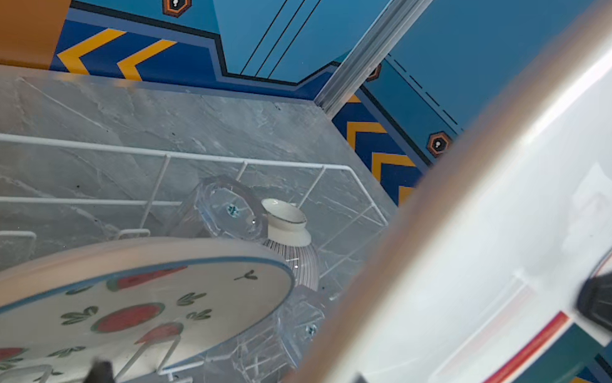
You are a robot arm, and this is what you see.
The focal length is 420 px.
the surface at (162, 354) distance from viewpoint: 11.8 inches
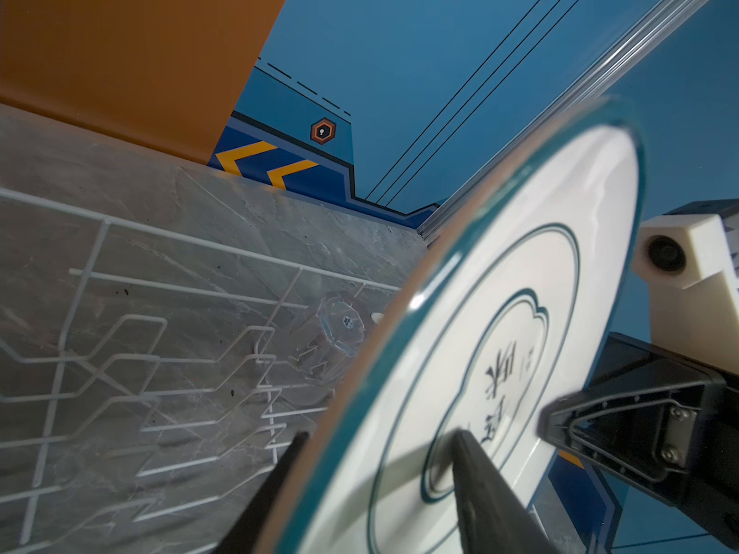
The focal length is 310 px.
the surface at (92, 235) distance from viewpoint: 12.0 inches
